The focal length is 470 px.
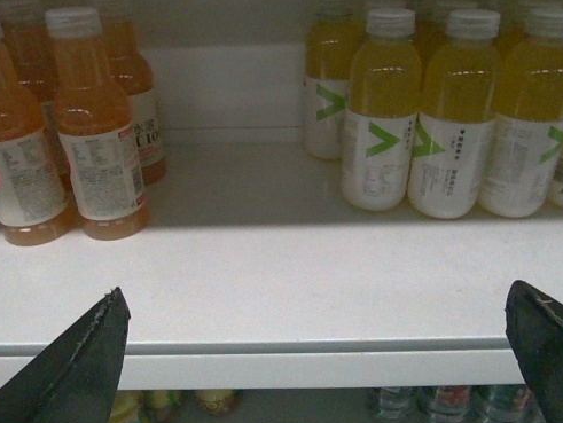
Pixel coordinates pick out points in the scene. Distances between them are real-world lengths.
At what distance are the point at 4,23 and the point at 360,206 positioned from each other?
37.8 centimetres

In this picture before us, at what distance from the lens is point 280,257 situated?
0.401 meters

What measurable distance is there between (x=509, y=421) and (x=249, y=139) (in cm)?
47.2

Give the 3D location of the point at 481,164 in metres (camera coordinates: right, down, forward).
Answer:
(0.179, -0.042, 0.415)

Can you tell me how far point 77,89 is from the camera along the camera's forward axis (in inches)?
14.33

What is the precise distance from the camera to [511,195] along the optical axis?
0.430m

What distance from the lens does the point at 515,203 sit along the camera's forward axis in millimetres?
433

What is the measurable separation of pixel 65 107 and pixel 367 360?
30.4cm

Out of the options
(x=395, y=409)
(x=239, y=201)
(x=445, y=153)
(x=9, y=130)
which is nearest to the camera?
(x=9, y=130)

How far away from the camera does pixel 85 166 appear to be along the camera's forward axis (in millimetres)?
381

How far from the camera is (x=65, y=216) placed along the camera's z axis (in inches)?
16.78

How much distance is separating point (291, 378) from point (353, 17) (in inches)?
14.56

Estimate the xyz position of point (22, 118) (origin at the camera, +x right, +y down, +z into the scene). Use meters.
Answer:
(-0.210, -0.076, 0.368)

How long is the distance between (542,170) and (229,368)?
0.320 m

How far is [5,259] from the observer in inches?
15.67

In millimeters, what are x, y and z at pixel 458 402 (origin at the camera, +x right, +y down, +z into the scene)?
(208, 226, 544)

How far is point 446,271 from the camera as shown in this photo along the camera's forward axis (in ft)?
1.260

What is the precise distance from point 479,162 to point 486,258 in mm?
86

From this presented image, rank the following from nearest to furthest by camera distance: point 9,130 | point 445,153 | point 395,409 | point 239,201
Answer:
point 9,130 → point 445,153 → point 239,201 → point 395,409

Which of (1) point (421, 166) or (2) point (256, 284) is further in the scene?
(1) point (421, 166)

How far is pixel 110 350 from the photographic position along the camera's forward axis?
0.089 m

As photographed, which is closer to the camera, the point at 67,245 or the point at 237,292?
the point at 237,292

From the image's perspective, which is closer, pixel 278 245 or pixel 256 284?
pixel 256 284
